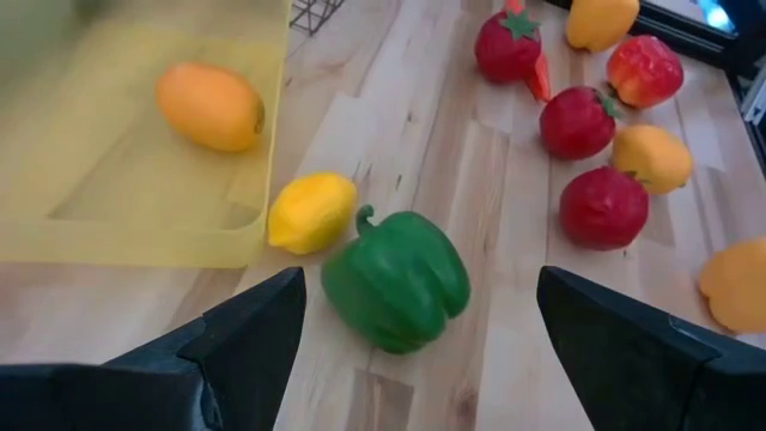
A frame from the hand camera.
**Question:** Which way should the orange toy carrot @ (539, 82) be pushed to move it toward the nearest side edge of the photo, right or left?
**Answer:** Right.

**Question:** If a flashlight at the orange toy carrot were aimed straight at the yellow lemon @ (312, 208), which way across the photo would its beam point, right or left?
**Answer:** Left.

